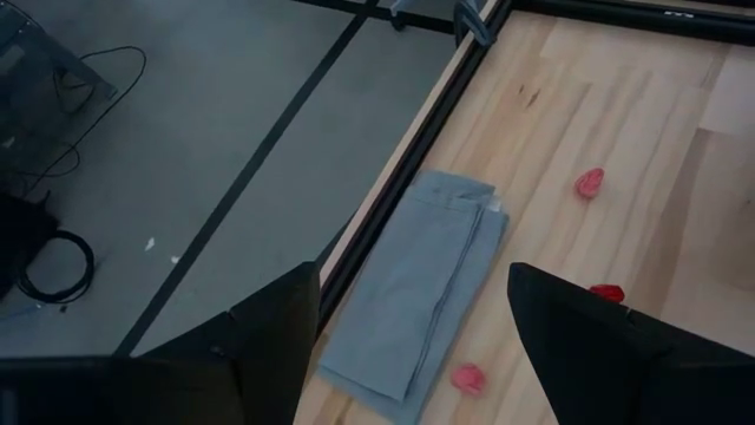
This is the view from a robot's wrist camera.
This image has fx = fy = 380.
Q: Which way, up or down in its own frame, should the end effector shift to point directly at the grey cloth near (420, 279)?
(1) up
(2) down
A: (2) down
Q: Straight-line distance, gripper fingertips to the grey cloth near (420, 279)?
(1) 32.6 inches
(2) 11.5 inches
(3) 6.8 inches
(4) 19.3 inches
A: (2) 11.5 inches
